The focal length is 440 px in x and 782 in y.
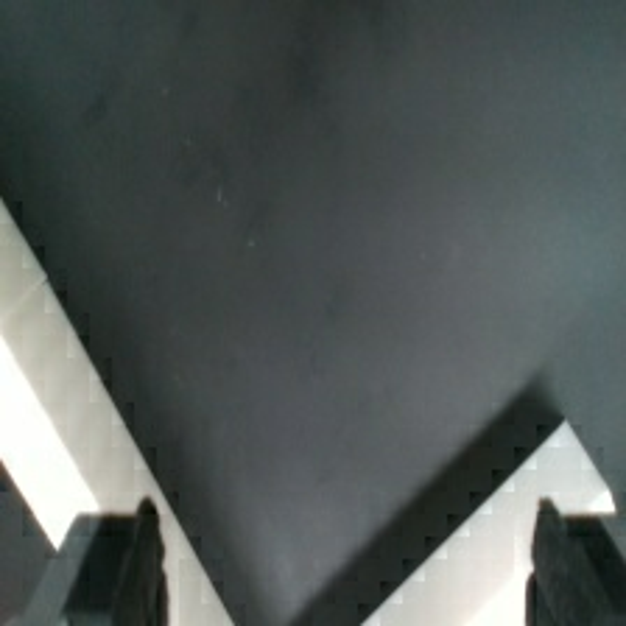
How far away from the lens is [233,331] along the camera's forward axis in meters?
0.173

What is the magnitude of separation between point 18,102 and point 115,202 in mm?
37

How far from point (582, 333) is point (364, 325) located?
0.282ft

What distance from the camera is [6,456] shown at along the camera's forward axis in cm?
15.6

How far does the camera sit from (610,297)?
0.171 metres

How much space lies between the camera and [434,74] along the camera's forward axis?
15.6cm

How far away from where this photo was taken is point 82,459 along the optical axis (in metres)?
0.158

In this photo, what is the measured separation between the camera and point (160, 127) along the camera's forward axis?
158 millimetres

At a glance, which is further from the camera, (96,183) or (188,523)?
(188,523)

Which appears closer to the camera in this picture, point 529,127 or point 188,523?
point 529,127

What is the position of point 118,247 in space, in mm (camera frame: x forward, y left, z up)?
(166, 74, 13)

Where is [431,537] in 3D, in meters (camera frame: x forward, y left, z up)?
(0.191, -0.049, -0.056)

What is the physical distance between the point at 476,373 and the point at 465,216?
0.037 meters

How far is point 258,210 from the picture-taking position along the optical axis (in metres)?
0.164

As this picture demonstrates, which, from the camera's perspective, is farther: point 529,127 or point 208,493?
point 208,493

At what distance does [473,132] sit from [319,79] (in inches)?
2.22

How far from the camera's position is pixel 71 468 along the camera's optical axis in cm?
15.6

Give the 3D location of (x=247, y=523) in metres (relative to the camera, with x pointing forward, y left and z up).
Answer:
(0.189, 0.030, -0.052)

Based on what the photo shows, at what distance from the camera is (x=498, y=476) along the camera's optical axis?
18.5 cm

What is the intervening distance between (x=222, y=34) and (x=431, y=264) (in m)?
0.089
